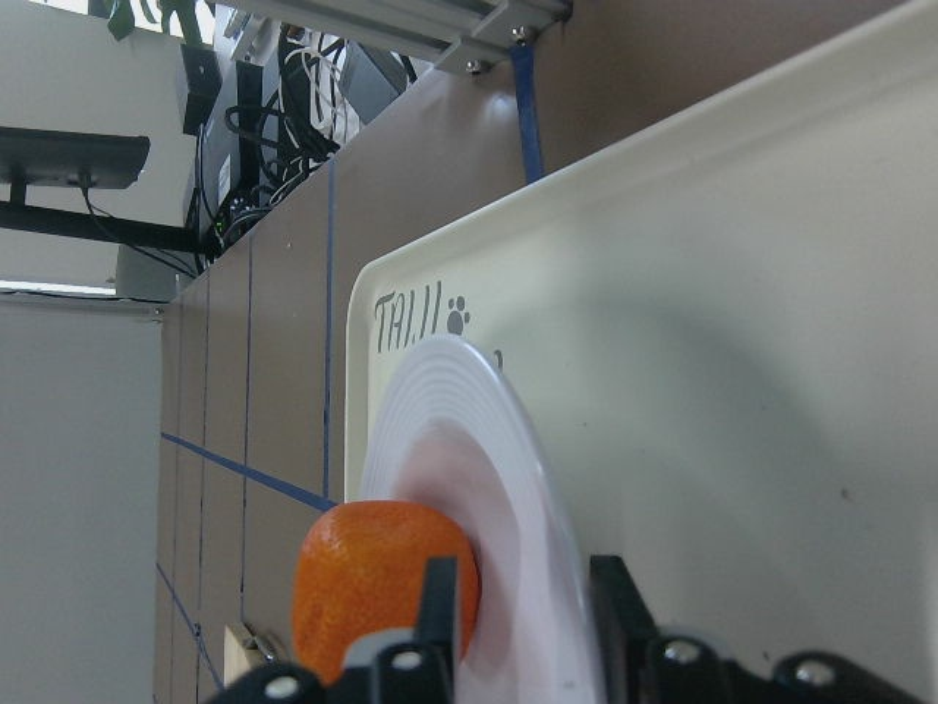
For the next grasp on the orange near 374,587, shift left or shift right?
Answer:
It's left for the orange near 374,587.
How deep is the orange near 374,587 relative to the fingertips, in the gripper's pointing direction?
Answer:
Around 0.044 metres to go.
